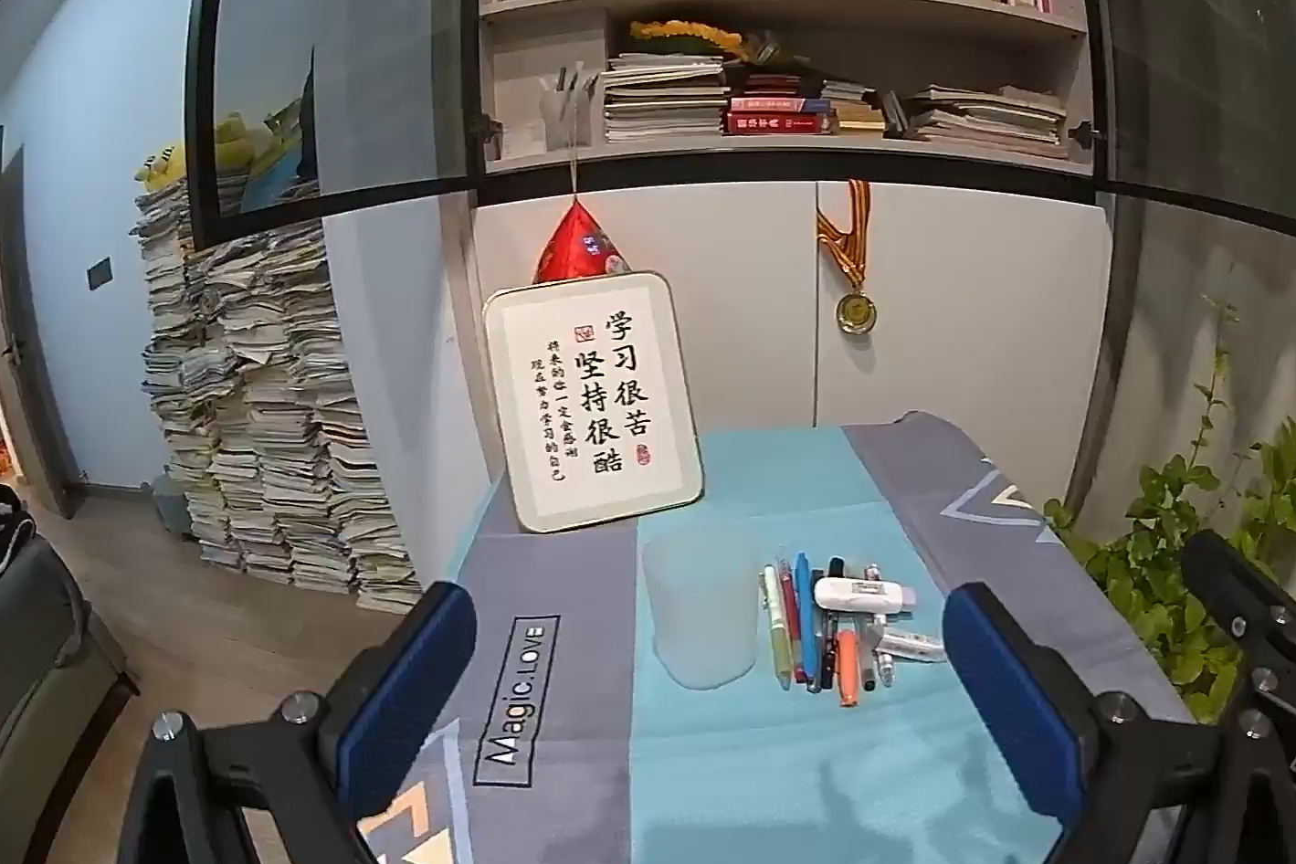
Which edge of the image, right or left, should be trimmed inward to remove the green plant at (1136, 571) while keeping the frosted plastic cup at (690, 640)?
right
If the medal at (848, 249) and the green plant are sorted by x with reverse=True, which ends up last, the green plant or the medal?
the medal
Reading the photo as a north-up map, which of the frosted plastic cup or the medal would you reach first when walking in from its northern edge?
the medal
If the medal were pushed a little toward the right edge of the frame, would it get farther from the centre?
yes
